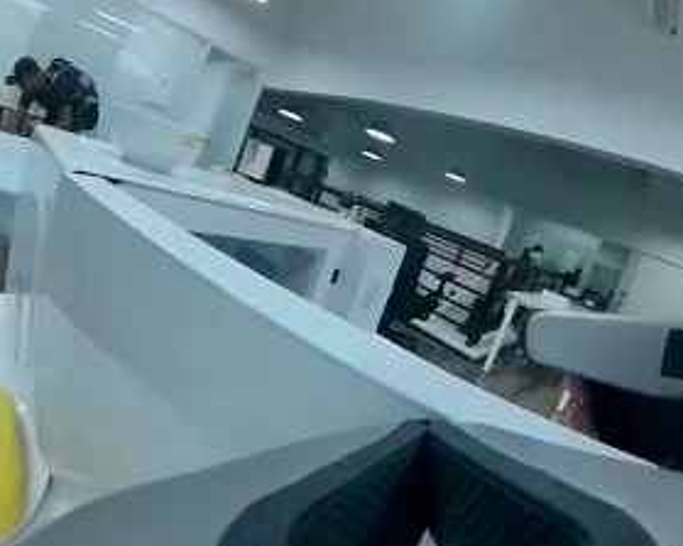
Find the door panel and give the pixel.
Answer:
(209,336)

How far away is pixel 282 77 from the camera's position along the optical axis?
16.863 ft

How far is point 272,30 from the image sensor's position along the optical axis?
5297 millimetres

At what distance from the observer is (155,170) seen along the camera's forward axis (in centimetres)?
35.5

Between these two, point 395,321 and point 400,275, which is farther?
point 395,321

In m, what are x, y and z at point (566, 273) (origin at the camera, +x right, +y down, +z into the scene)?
(2.986, 0.038, 4.337)

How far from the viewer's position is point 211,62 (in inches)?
196.70

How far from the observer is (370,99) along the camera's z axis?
4086 mm

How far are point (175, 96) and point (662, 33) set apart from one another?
582.9 cm

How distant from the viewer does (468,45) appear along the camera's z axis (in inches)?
126.93

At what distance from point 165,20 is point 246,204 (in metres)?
5.576

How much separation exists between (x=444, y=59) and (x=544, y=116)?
1299mm

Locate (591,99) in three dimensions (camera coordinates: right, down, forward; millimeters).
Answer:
(2127, -1526, 2521)

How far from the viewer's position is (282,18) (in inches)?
206.96

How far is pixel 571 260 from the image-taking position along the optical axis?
4285 mm

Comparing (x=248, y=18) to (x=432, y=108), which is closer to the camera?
(x=432, y=108)

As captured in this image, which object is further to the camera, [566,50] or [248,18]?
[248,18]

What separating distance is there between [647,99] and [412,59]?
8.193ft
